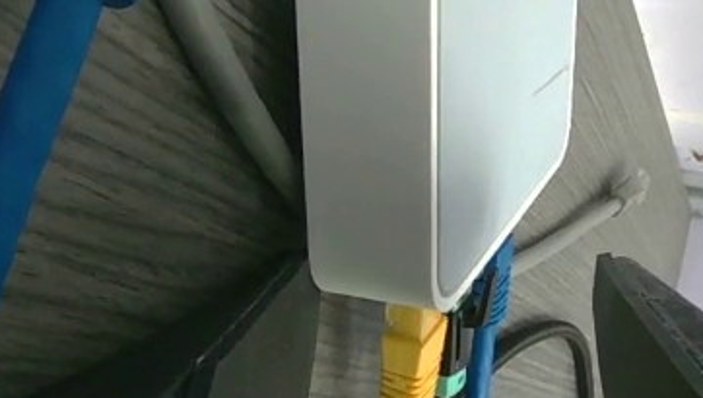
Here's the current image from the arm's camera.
Which has more distance from the camera: the point at column 57, row 284 or the point at column 517, row 2? Answer: the point at column 517, row 2
How far into the scene is the point at column 639, row 379, counting from the camera, in centimeters? Answer: about 10.8 centimeters
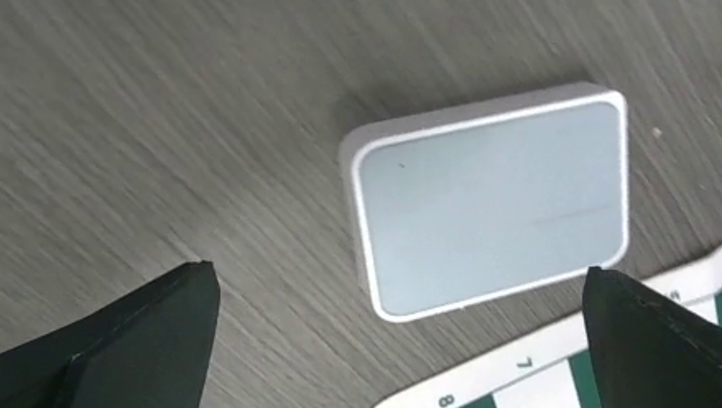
How far into the scene is the point at column 362, row 398, counting from the camera, in centimeters? Answer: about 29.1 centimeters
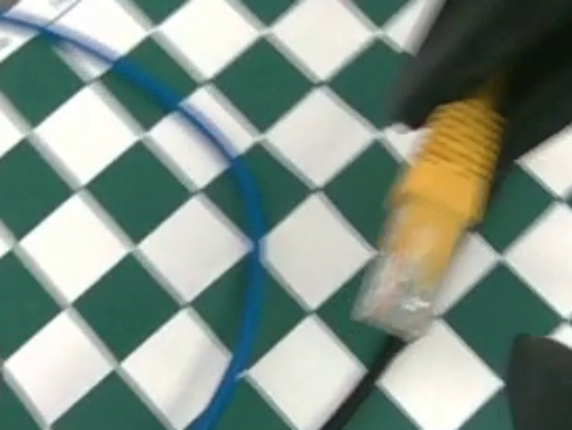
How far into the scene is the point at column 126, row 145, counting from the camera, in centimeters? Answer: about 40.4 centimeters
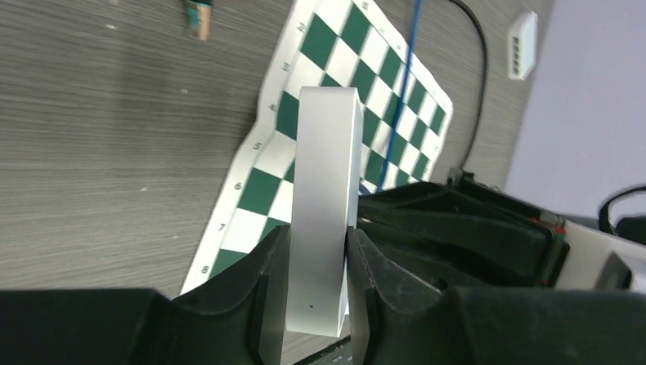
How far into the scene is the point at column 562, row 242, counting from the camera, in centimeters? Answer: about 18.3 centimeters
